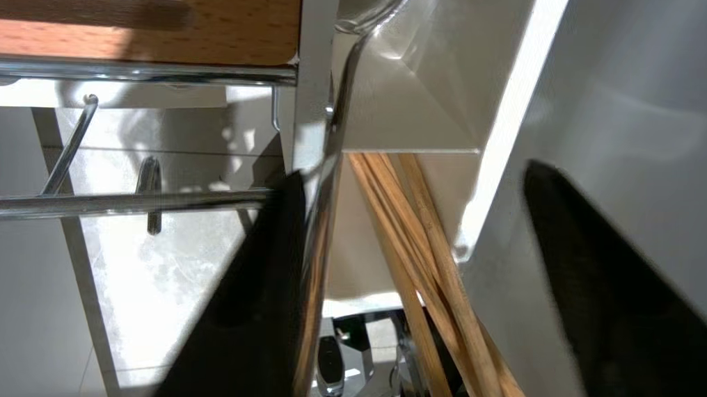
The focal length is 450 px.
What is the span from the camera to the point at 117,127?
2.364ft

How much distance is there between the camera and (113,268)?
87.7 centimetres

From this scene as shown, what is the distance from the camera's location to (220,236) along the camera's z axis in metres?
0.88

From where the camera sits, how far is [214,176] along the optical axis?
2.612ft

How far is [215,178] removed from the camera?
2.619 ft

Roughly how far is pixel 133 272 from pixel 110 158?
0.25 m

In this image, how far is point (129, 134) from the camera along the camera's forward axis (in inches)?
28.72

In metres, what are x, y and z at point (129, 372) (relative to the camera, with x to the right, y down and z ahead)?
(-0.512, 0.399, 1.053)

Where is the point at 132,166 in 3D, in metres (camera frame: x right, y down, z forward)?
(-0.365, -0.052, 0.767)

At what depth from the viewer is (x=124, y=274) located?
89.1cm

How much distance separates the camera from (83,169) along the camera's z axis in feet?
2.48
